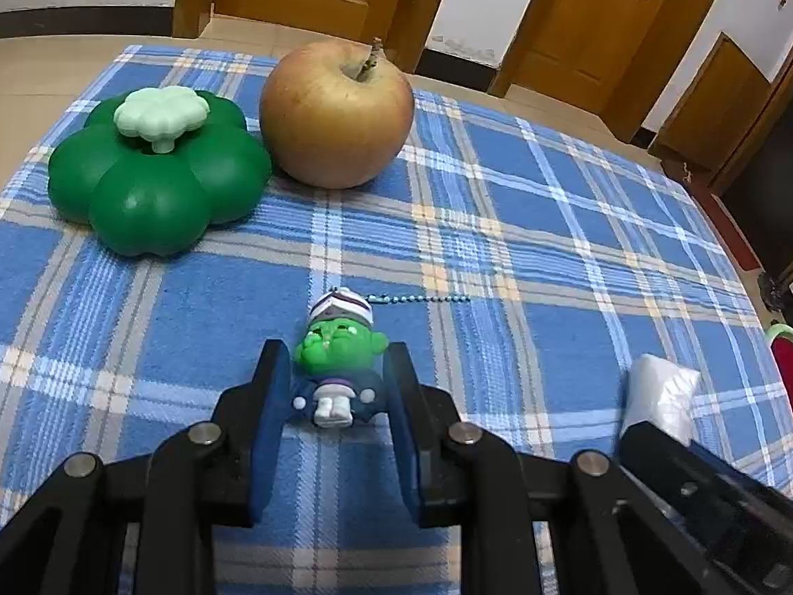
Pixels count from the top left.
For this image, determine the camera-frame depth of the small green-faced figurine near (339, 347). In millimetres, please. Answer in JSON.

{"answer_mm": 113}

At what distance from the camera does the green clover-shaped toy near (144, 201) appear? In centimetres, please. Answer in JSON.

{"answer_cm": 13.8}

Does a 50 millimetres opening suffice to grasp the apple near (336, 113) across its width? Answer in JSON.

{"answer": false}

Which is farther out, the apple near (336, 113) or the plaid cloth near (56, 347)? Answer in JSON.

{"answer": "apple"}

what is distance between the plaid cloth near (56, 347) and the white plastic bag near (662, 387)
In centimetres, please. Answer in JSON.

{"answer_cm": 23.7}

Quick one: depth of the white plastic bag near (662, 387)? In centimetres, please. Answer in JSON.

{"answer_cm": 13.7}

